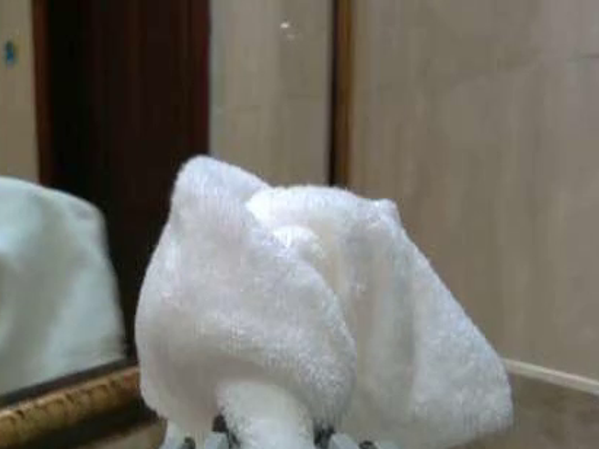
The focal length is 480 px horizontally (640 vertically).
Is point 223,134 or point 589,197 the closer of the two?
point 589,197

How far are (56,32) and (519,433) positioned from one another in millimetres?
1326

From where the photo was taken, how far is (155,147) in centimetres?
117.6

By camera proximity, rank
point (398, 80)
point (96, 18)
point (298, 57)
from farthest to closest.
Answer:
point (96, 18), point (298, 57), point (398, 80)

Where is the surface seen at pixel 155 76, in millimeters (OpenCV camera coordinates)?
(-359, -275, 1173)

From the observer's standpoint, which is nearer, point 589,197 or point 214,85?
point 589,197

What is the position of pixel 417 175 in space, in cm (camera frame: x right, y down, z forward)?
(17.3, -5.4, 74.2)

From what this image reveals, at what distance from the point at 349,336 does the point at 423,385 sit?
5.1cm

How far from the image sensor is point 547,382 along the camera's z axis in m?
0.63

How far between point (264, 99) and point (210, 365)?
2.420ft

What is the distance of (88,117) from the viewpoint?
4.461ft

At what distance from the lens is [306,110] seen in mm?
861

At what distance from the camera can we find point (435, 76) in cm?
72.9

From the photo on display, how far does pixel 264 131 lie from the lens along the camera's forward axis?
0.91 meters

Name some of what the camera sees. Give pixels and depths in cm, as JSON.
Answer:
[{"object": "towel", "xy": [305, 303], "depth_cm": 19.9}]

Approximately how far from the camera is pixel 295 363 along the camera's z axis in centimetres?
19.2

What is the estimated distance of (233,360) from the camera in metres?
0.20

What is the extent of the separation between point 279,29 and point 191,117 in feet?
0.79
